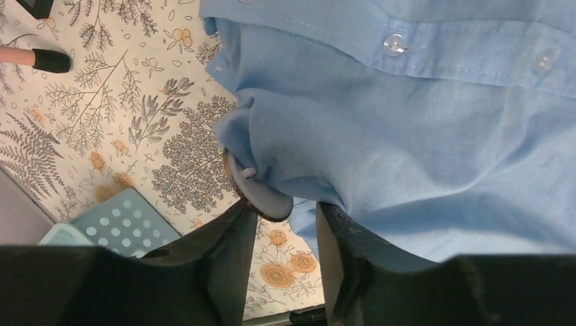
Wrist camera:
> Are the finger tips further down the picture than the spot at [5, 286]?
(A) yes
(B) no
B
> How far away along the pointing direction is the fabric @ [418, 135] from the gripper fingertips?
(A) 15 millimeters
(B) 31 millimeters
B
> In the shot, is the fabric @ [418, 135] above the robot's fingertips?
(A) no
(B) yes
B
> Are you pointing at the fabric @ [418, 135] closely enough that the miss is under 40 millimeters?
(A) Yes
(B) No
B
